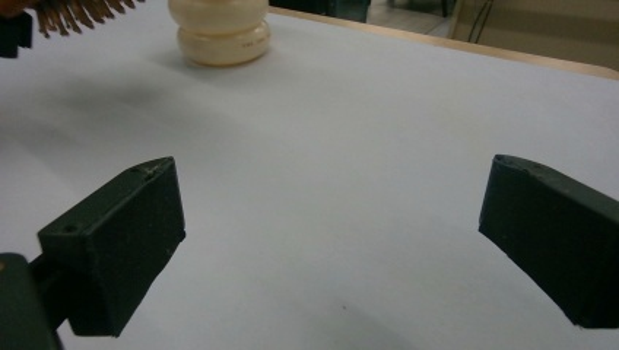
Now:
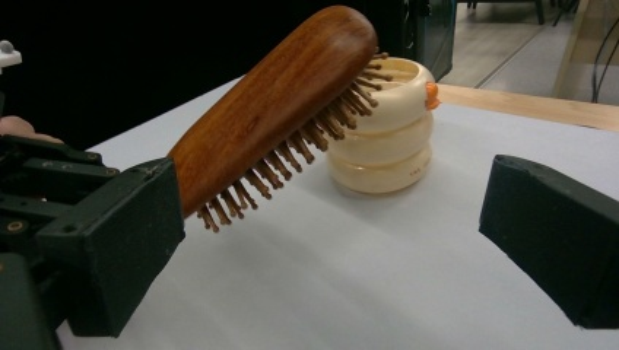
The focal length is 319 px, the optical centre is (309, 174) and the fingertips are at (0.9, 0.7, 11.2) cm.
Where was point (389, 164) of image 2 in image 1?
[225, 33]
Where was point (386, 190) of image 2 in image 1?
[225, 61]
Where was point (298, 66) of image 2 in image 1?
out of view
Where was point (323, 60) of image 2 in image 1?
out of view
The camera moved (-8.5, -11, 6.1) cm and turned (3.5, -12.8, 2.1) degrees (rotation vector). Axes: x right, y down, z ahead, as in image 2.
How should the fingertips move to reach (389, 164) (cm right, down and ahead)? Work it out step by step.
Same point in image 1: (225, 33)
Lens distortion: small
Without the rotation = (225, 33) rotated by (-3.5, 12.8, -2.1) degrees = (295, 62)
Disparity in y = 62 − 164 = -102 px
Pixels from centre = 62 − 174 = -112 px
Depth = (focal length × move down − pixels from centre × move ahead) ÷ disparity = (319 × (-11) − (-112) × 6.1) ÷ (-102) = (-3509 − (-683.2)) ÷ (-102) = -2825.8 ÷ (-102) = 27.7 cm
Right of the camera = (x − centre x) × depth ÷ focal length = (389 − 309) × 27.7 ÷ 319 = 6.9 cm
Down from the camera = (y − centre y) × depth ÷ focal length = (164 − 174) × 27.7 ÷ 319 = -0.9 cm
Offset = (right, down, depth) − fingertips = (6.9, -0.9, 27.7) − (0.9, 0.7, 11.2) = (6.0, -1.6, 16.5) cm
If I closed now, would that point be between the fingertips? no
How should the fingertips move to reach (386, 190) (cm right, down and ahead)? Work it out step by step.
Same point in image 1: (225, 61)
Lens distortion: small
Without the rotation = (225, 61) rotated by (-3.5, 12.8, -2.1) degrees = (296, 88)
Disparity in y = 88 − 190 = -102 px
Pixels from centre = 88 − 174 = -86 px
Depth = (focal length × move down − pixels from centre × move ahead) ÷ disparity = (319 × (-11) − (-86) × 6.1) ÷ (-102) = (-3509 − (-524.6)) ÷ (-102) = -2984.4 ÷ (-102) = 29.3 cm
Right of the camera = (x − centre x) × depth ÷ focal length = (386 − 309) × 29.3 ÷ 319 = 7.1 cm
Down from the camera = (y − centre y) × depth ÷ focal length = (190 − 174) × 29.3 ÷ 319 = 1.5 cm
Offset = (right, down, depth) − fingertips = (7.1, 1.5, 29.3) − (0.9, 0.7, 11.2) = (6.2, 0.8, 18.1) cm
If I closed now, would that point be between the fingertips? no
